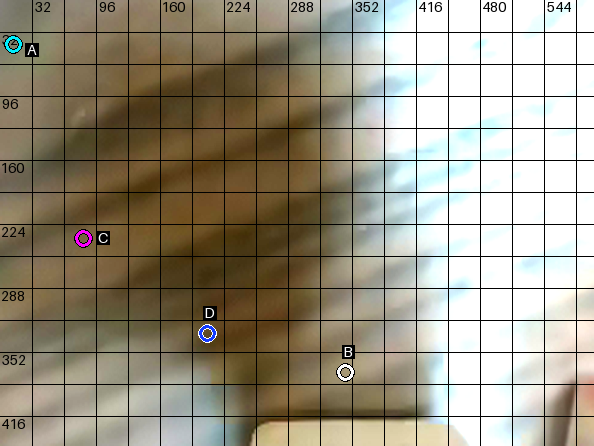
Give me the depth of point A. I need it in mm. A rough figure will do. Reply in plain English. Seen from the camera, point A lies at a depth of 107 millimetres.
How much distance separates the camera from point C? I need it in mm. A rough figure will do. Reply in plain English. Point C is at a depth of 113 millimetres.
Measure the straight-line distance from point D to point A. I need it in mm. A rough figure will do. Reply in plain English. A string stretched from point D to point A would measure 46 millimetres.
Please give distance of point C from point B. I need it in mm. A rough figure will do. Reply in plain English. Taking depth into account, point C and point B are 42 millimetres apart.
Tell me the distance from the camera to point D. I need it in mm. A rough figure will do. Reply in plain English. Measured from the camera, point D is 116 millimetres away.
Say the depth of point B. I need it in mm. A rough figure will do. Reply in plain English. Measured from the camera, point B is 118 millimetres away.
